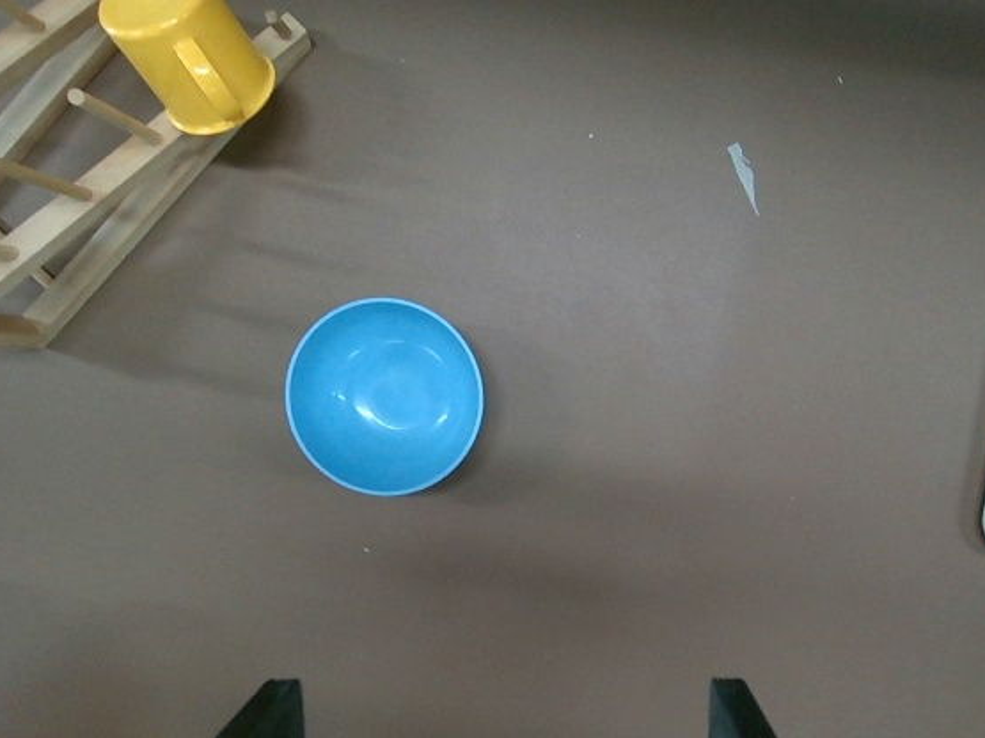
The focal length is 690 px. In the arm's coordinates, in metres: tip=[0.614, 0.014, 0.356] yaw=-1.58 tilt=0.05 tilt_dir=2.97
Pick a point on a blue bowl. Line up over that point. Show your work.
Blue bowl: pixel (382, 376)
Where the gripper would land: (543, 449)
Offset right in the picture: about -0.117 m
Offset up in the picture: about 0.057 m
Picture right, in the arm's axes = (cos(yaw), sin(yaw)) = (cos(-1.58), sin(-1.58)) = (-0.009, -1.000)
Picture up, in the arm's axes = (-sin(yaw), cos(yaw)) = (1.000, -0.009)
Move = offset right * picture right + offset up * picture up = -0.117 * (-0.009, -1.000) + 0.057 * (1.000, -0.009) = (0.058, 0.116) m
New position = tip + move = (0.614, 0.014) + (0.058, 0.116) = (0.672, 0.130) m
Length of the move = sqrt(0.058^2 + 0.116^2) = 0.130 m
Lined up before the move (within 0.02 m)? 0.130 >= 0.02, so no
